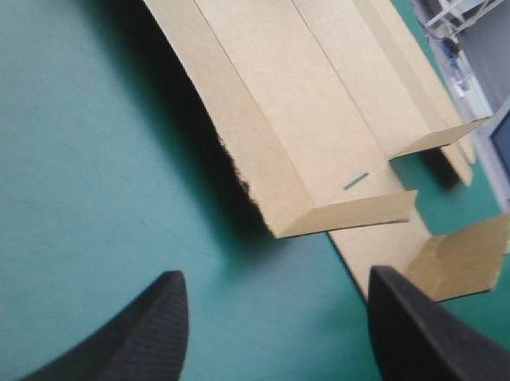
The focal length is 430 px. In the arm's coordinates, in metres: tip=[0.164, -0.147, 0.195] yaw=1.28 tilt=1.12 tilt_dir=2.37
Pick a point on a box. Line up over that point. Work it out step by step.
Box: at (286, 112)
Spot straight below the gripper: (86, 369)
Error right in the picture ≈ 0.119 m
Error up in the picture ≈ 0.215 m
Picture right, in the arm's axes = (cos(yaw), sin(yaw)) = (cos(1.28), sin(1.28)) = (0.287, 0.958)
Picture up, in the arm's axes = (-sin(yaw), cos(yaw)) = (-0.958, 0.287)
Move = error right × picture right + error up × picture up = 0.119 × (0.287, 0.958) + 0.215 × (-0.958, 0.287) = (-0.172, 0.176) m
Goal = tip + move = (0.164, -0.147) + (-0.172, 0.176) = (-0.008, 0.029) m
Length of the move = √((-0.172)² + 0.176²) = 0.246 m
Lined up to begin with (within 0.02 m)? 0.246 ≥ 0.02, so no
